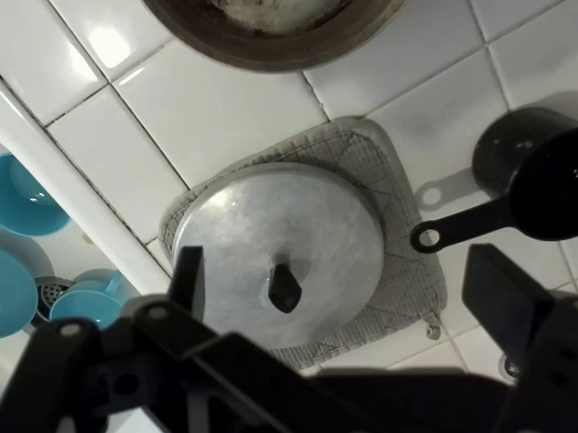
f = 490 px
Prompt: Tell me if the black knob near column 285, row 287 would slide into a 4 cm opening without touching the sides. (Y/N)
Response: Y

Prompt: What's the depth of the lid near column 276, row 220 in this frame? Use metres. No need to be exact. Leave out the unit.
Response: 0.33

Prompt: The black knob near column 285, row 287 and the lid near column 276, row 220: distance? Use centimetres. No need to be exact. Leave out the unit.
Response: 4

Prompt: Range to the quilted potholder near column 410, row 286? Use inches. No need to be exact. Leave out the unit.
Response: 15

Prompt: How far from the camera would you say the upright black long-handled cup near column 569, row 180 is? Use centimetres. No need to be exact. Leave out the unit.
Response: 32

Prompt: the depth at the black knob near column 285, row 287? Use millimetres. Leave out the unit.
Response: 312

